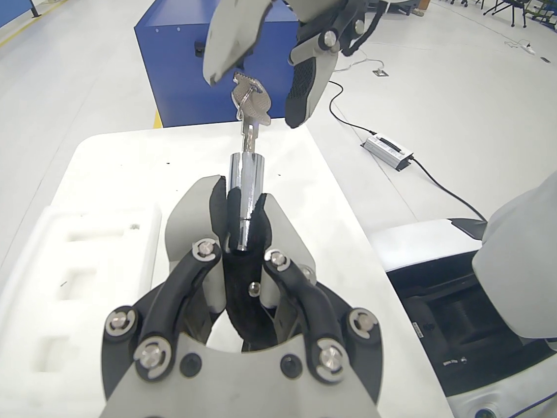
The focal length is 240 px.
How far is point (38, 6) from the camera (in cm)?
388.7
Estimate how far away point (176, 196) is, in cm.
48.0
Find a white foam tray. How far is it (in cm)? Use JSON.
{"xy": [81, 265], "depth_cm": 35.5}
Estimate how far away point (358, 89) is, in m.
1.993
